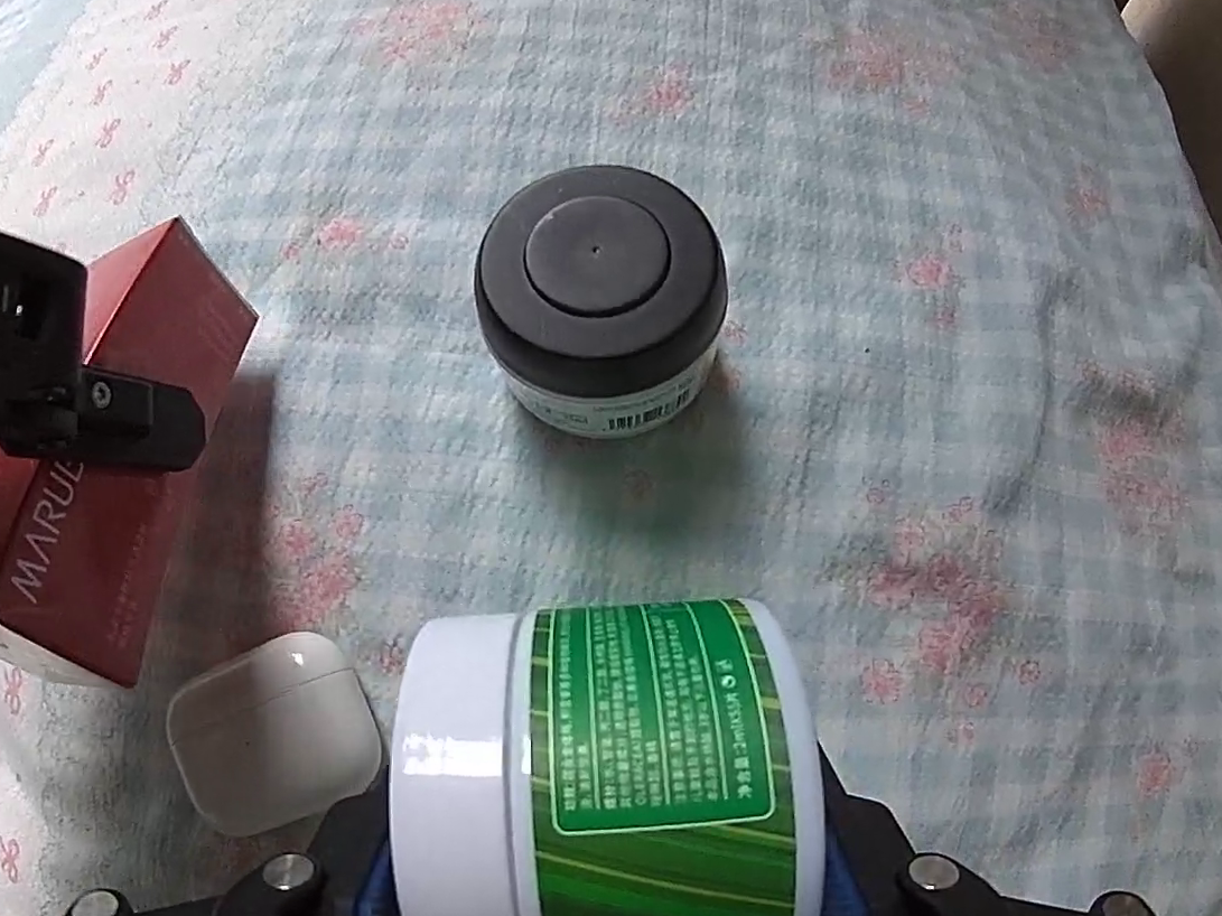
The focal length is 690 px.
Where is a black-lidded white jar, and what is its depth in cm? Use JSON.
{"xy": [600, 280], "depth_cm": 13.4}
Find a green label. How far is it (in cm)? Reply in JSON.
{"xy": [656, 725], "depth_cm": 9.0}
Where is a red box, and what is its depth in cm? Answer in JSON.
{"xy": [53, 562], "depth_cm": 11.2}
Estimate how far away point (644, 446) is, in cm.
17.9
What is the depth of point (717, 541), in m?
0.174
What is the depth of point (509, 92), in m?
0.196
